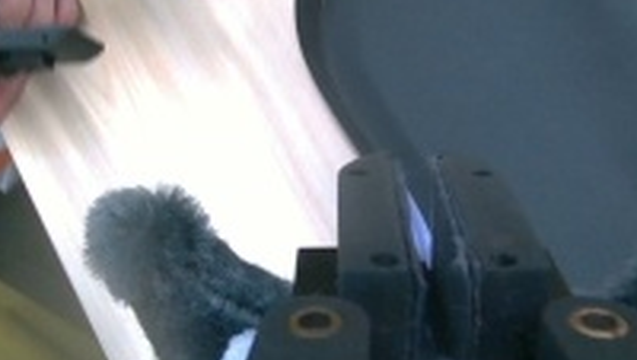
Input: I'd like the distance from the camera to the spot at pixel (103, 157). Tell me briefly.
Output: Looks like 38.3 centimeters.
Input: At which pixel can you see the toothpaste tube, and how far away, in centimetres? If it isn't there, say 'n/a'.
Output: n/a
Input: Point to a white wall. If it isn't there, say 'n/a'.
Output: n/a
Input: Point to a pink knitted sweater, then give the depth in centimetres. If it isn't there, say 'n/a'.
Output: n/a
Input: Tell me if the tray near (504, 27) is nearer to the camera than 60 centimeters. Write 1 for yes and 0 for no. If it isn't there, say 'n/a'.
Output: 1
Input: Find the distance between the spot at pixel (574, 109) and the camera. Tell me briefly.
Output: Close to 29.5 centimeters.
